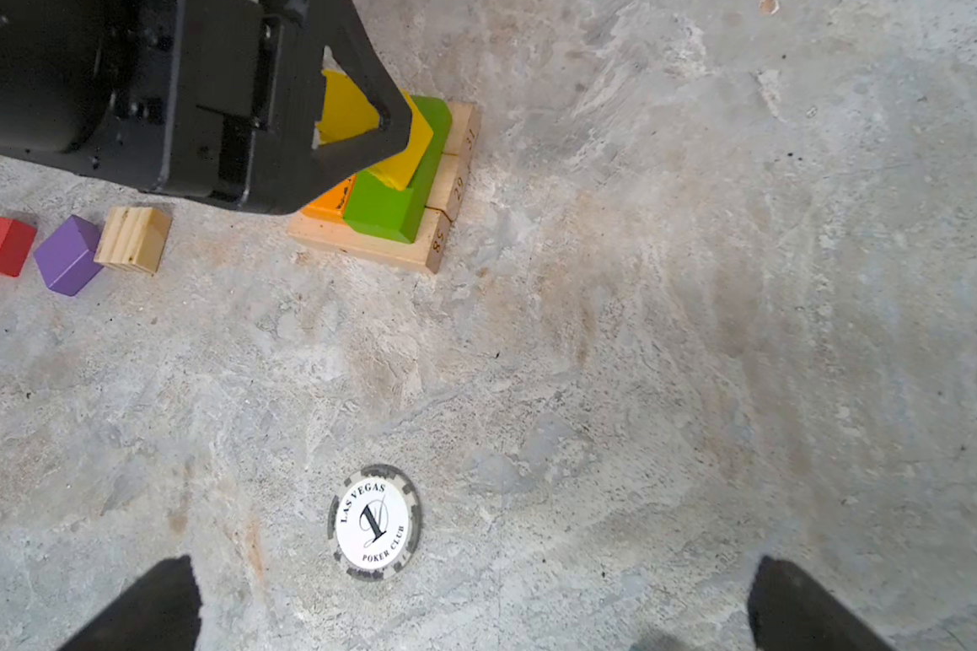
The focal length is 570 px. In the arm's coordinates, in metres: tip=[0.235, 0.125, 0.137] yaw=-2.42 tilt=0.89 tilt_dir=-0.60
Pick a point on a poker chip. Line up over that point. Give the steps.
Poker chip: pixel (373, 519)
Going straight down, the gripper lands at: (563, 550)
Offset right in the image ≈ -0.076 m
Offset up in the image ≈ 0.011 m
Image right, in the arm's axes = (cos(yaw), sin(yaw)) = (cos(-2.42), sin(-2.42)) = (-0.751, -0.661)
Image up, in the arm's axes = (-sin(yaw), cos(yaw)) = (0.661, -0.751)
Move = offset right × image right + offset up × image up = -0.076 × (-0.751, -0.661) + 0.011 × (0.661, -0.751) = (0.064, 0.042) m
New position = tip + move = (0.235, 0.125) + (0.064, 0.042) = (0.299, 0.167) m
Distance to move = √(0.064² + 0.042²) = 0.077 m
Lined up before moving (within 0.02 m)? 0.077 ≥ 0.02, so no
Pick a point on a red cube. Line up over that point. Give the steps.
Red cube: pixel (2, 239)
Going straight down, the gripper lands at: (563, 550)
Offset right in the image ≈ -0.310 m
Offset up in the image ≈ 0.152 m
Image right, in the arm's axes = (cos(yaw), sin(yaw)) = (cos(-2.42), sin(-2.42)) = (-0.751, -0.661)
Image up, in the arm's axes = (-sin(yaw), cos(yaw)) = (0.661, -0.751)
Move = offset right × image right + offset up × image up = -0.310 × (-0.751, -0.661) + 0.152 × (0.661, -0.751) = (0.333, 0.091) m
New position = tip + move = (0.235, 0.125) + (0.333, 0.091) = (0.568, 0.216) m
Distance to move = √(0.333² + 0.091²) = 0.345 m
Lined up before moving (within 0.02 m)? 0.345 ≥ 0.02, so no
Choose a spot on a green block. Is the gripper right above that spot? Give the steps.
Green block: pixel (383, 211)
Going straight down, the gripper lands at: (563, 550)
Offset right in the image ≈ -0.064 m
Offset up in the image ≈ 0.123 m
Image right, in the arm's axes = (cos(yaw), sin(yaw)) = (cos(-2.42), sin(-2.42)) = (-0.751, -0.661)
Image up, in the arm's axes = (-sin(yaw), cos(yaw)) = (0.661, -0.751)
Move = offset right × image right + offset up × image up = -0.064 × (-0.751, -0.661) + 0.123 × (0.661, -0.751) = (0.129, -0.050) m
New position = tip + move = (0.235, 0.125) + (0.129, -0.050) = (0.364, 0.075) m
Distance to move = √(0.129² + (-0.050)²) = 0.138 m
Lined up (within 0.02 m)? 0.138 ≥ 0.02, so no
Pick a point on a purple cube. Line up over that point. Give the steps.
Purple cube: pixel (63, 256)
Going straight down, the gripper lands at: (563, 550)
Offset right in the image ≈ -0.259 m
Offset up in the image ≈ 0.134 m
Image right, in the arm's axes = (cos(yaw), sin(yaw)) = (cos(-2.42), sin(-2.42)) = (-0.751, -0.661)
Image up, in the arm's axes = (-sin(yaw), cos(yaw)) = (0.661, -0.751)
Move = offset right × image right + offset up × image up = -0.259 × (-0.751, -0.661) + 0.134 × (0.661, -0.751) = (0.283, 0.071) m
New position = tip + move = (0.235, 0.125) + (0.283, 0.071) = (0.518, 0.196) m
Distance to move = √(0.283² + 0.071²) = 0.292 m
Lined up before moving (within 0.02 m)? 0.292 ≥ 0.02, so no
